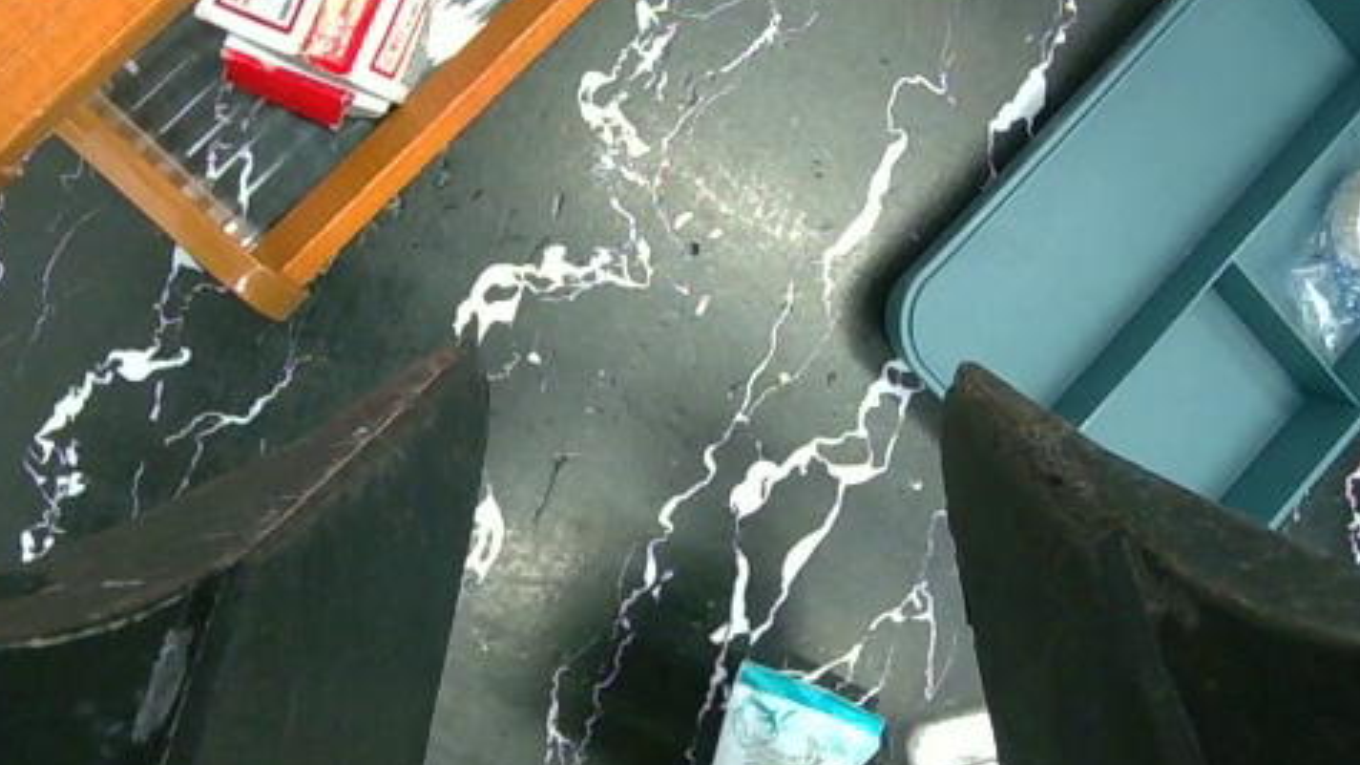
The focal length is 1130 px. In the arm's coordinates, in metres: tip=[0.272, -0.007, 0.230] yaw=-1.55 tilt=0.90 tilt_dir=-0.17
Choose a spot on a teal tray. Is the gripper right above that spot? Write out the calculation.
Teal tray: pixel (1115, 262)
Going straight down, the gripper lands at: (559, 305)
Error right in the picture ≈ 0.195 m
Error up in the picture ≈ 0.015 m
Picture right, in the arm's axes = (cos(yaw), sin(yaw)) = (cos(-1.55), sin(-1.55)) = (0.021, -1.000)
Picture up, in the arm's axes = (-sin(yaw), cos(yaw)) = (1.000, 0.021)
Move = error right * picture right + error up * picture up = 0.195 * (0.021, -1.000) + 0.015 * (1.000, 0.021) = (0.019, -0.195) m
Goal = tip + move = (0.272, -0.007) + (0.019, -0.195) = (0.291, -0.202) m
Length of the move = sqrt(0.019^2 + (-0.195)^2) = 0.196 m
Lined up (within 0.02 m)? 0.196 >= 0.02, so no
